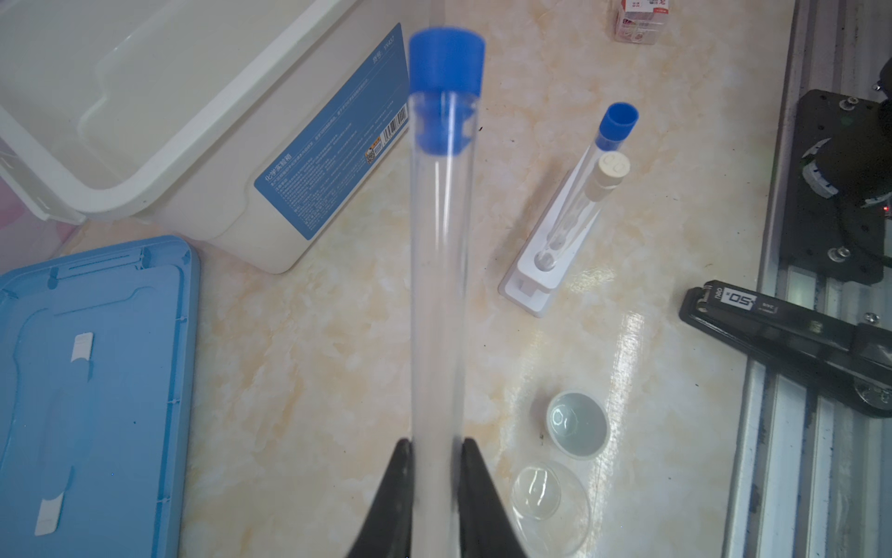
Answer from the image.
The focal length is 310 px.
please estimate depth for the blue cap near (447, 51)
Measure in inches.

It's 2.3 in away.

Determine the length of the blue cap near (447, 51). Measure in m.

Estimated 0.014 m.

